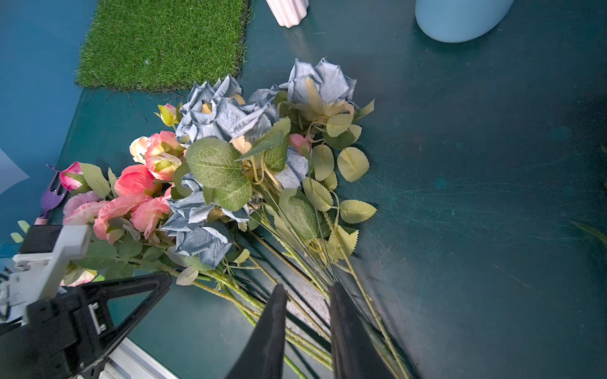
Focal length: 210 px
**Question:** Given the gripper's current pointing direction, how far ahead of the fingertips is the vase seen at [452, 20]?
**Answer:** around 0.220 m

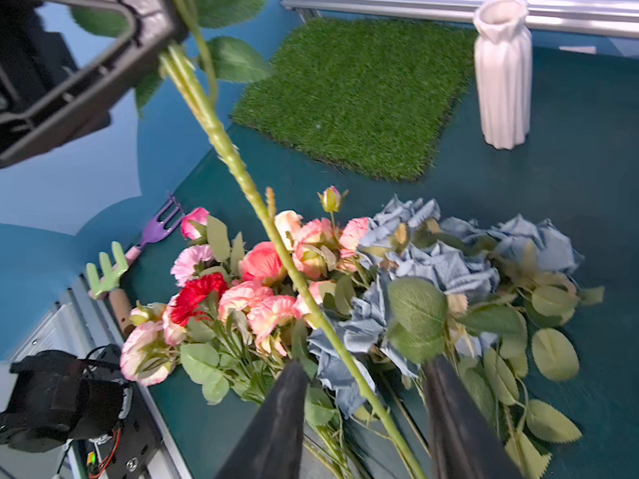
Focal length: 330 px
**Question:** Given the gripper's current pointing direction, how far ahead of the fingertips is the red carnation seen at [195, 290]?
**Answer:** around 0.257 m

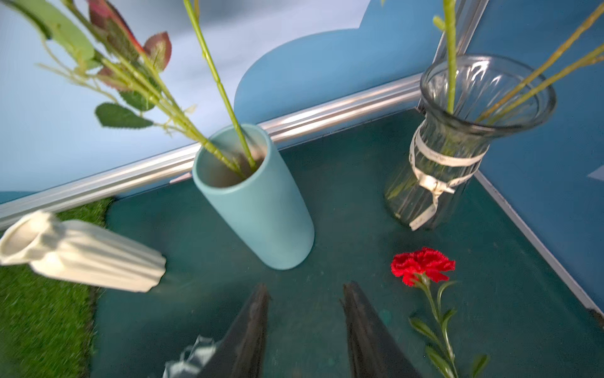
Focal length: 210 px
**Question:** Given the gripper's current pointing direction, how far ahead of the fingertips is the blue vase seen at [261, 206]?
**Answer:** around 0.103 m

